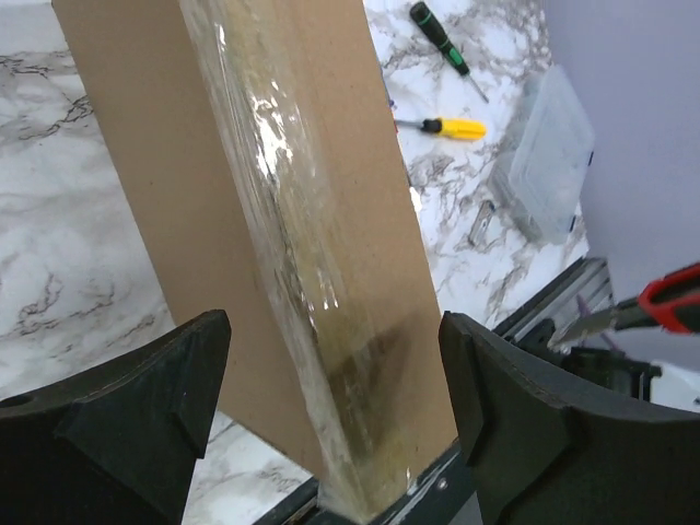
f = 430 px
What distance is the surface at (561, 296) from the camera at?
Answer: 62.3cm
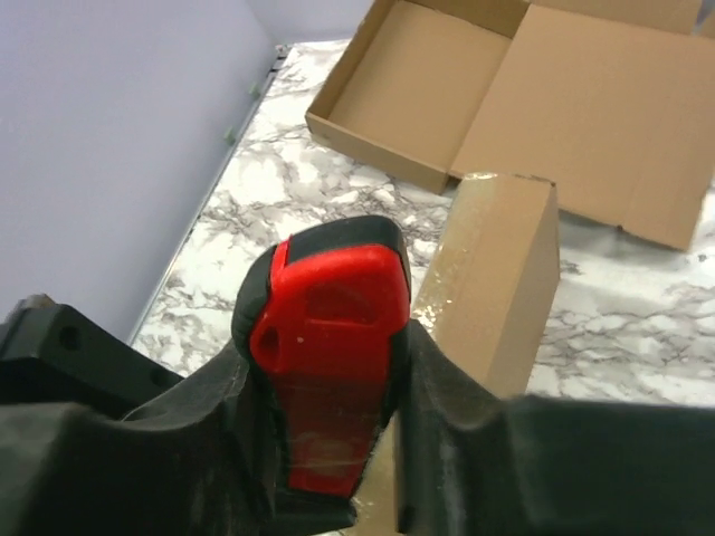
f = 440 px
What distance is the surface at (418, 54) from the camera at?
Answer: 59.0cm
